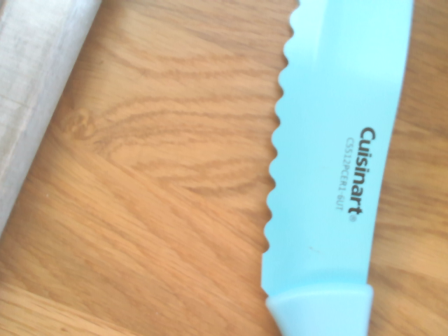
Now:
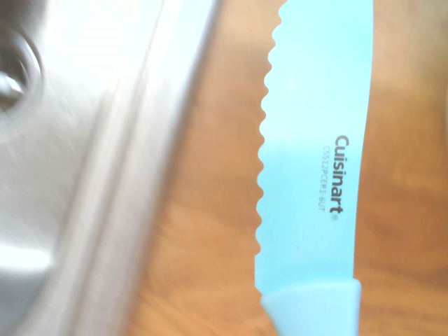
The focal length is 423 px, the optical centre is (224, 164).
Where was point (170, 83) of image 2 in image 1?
out of view
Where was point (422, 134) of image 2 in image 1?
out of view
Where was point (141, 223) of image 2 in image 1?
[73, 35]
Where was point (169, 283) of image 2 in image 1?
[116, 137]
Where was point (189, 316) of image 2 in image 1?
[144, 191]
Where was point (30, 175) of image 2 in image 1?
out of view
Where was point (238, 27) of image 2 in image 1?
out of view
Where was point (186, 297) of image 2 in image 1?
[141, 161]
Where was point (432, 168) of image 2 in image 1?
out of view
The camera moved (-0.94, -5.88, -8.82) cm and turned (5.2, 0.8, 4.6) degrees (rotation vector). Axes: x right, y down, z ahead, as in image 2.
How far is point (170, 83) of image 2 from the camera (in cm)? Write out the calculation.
In image 1: out of view, so can't triangulate
Depth by eye ~ 24.3 cm
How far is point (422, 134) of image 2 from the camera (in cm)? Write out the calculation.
In image 1: out of view, so can't triangulate
Depth by eye ~ 24.8 cm
